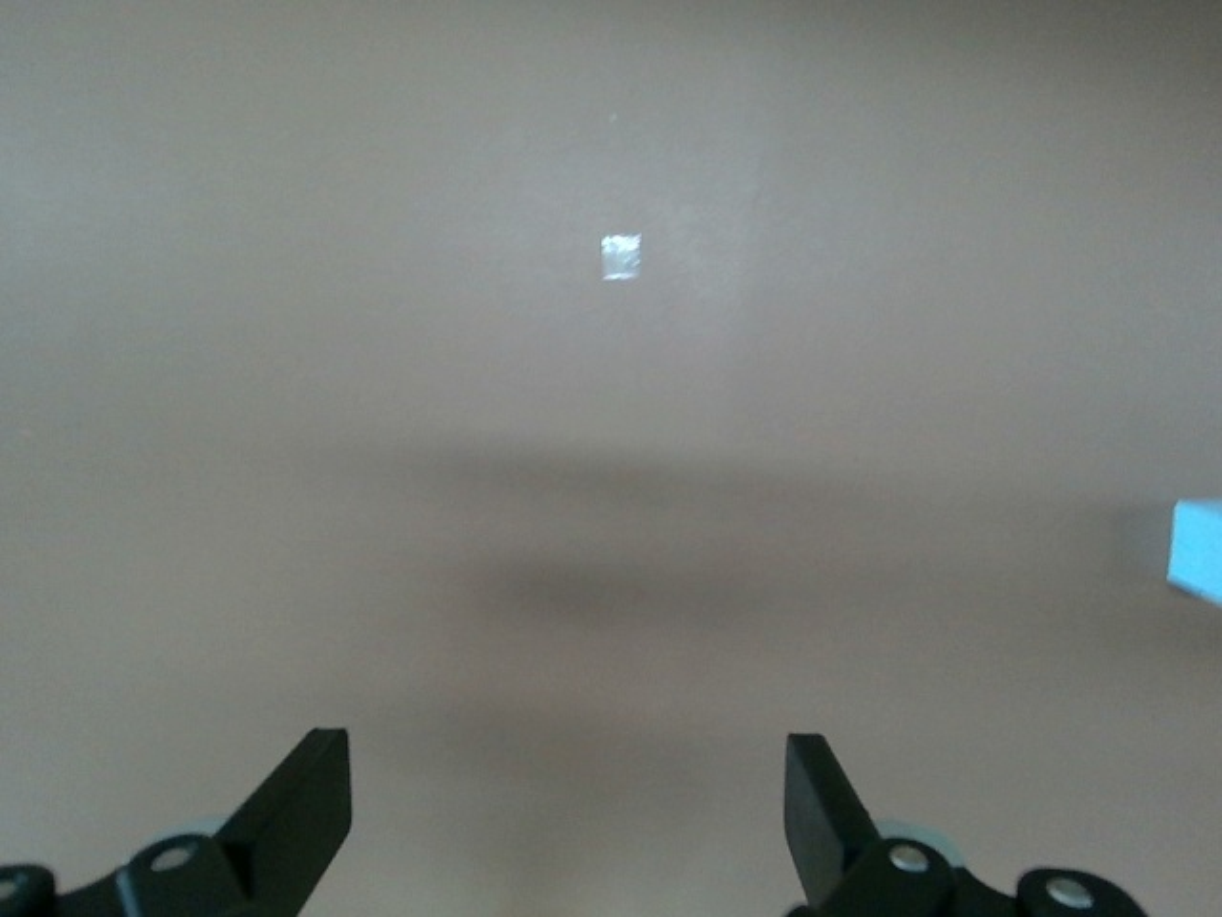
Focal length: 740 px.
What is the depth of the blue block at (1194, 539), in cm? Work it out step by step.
True span ≈ 6.9 cm
Endpoints: (1194, 501), (1194, 593)
Span in pixels = 593 - 501 = 92 px
Depth = focal length × true span / span in pixels = 740 × 6.9 / 92 = 55.5 cm
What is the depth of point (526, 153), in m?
0.518
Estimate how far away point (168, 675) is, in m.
0.604
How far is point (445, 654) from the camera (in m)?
0.592
